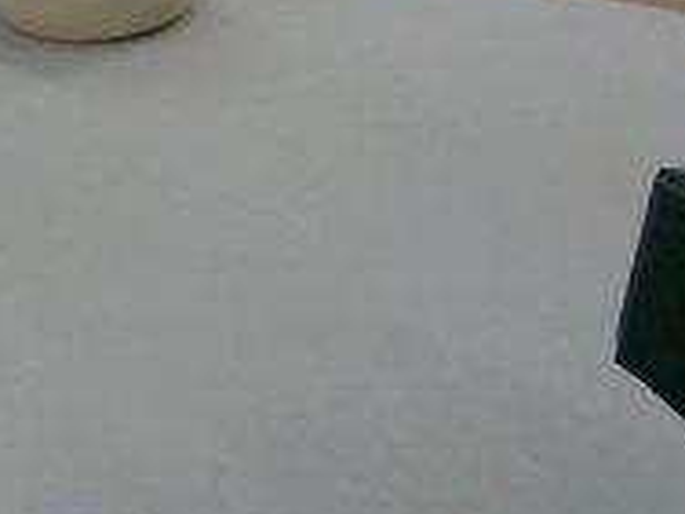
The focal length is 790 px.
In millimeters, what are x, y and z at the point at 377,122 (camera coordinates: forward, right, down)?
(296, 11, -49)

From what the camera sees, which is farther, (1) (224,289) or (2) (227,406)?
(1) (224,289)

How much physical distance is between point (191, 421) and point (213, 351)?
2.2 centimetres

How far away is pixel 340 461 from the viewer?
0.174 meters

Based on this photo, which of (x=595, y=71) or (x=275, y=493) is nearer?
(x=275, y=493)

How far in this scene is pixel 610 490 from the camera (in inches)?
6.96

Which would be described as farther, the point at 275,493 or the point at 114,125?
the point at 114,125

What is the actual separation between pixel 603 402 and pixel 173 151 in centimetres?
15.3

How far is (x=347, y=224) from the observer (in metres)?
0.243

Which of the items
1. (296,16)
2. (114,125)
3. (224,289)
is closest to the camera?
(224,289)

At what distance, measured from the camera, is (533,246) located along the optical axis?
0.242 m

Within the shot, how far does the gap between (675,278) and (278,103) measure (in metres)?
0.224

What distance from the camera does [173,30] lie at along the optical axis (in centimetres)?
35.2

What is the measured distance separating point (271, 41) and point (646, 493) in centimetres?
24.2

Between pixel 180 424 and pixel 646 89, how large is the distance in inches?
9.38

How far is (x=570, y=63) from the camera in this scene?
1.134 feet

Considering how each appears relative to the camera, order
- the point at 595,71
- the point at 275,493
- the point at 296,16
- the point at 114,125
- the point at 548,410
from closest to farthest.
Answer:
the point at 275,493, the point at 548,410, the point at 114,125, the point at 595,71, the point at 296,16

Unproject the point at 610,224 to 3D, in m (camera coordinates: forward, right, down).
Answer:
(0.254, 0.076, -0.010)

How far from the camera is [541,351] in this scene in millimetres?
207

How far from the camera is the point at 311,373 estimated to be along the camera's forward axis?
19.2 cm

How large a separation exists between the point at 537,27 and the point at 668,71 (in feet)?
0.194

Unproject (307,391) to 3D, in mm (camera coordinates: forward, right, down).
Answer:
(188, -9, 31)

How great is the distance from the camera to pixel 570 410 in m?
0.193
